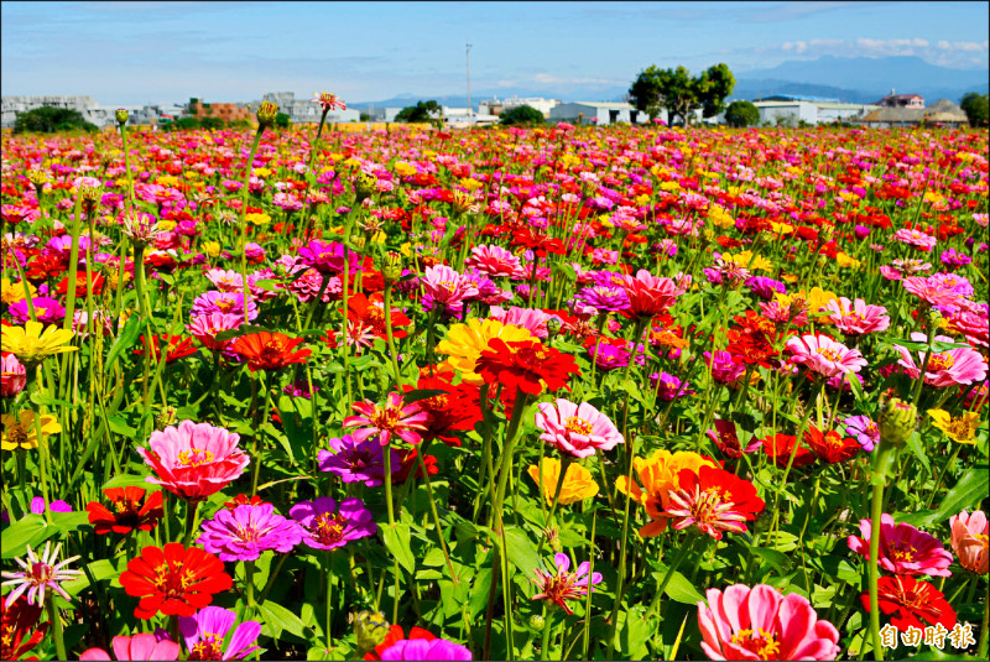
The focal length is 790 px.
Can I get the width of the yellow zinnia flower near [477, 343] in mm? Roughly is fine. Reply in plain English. Probably around 71 millimeters.
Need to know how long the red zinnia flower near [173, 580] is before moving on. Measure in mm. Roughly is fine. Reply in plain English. close to 78 millimeters
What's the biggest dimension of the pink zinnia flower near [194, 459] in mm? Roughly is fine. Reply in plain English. About 86 millimeters, I think.
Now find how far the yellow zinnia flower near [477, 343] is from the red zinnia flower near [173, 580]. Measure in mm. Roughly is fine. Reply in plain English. Around 293 millimeters, point to point.
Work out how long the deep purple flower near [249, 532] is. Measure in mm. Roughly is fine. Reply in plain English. Around 81 millimeters long.
